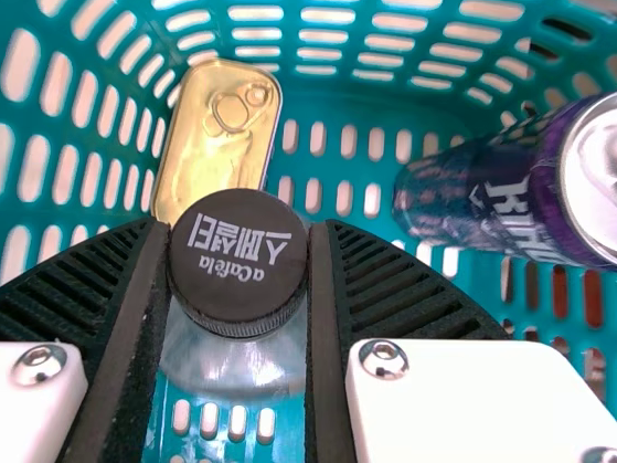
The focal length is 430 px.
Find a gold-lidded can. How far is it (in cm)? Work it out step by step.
Location: (227, 112)
Opposite edges: (169, 135), (268, 158)
Apparent span = √((268 − 169)² + (158 − 135)²) = 102 px
Physical span ≈ 5.3 cm
Distance = focal length × physical span ÷ apparent span = 430 × 5.3 ÷ 102 = 22.3 cm
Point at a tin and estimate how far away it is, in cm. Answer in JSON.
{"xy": [531, 191], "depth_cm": 13.6}
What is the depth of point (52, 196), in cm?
14.9
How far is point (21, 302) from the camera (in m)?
0.084
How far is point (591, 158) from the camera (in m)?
0.127
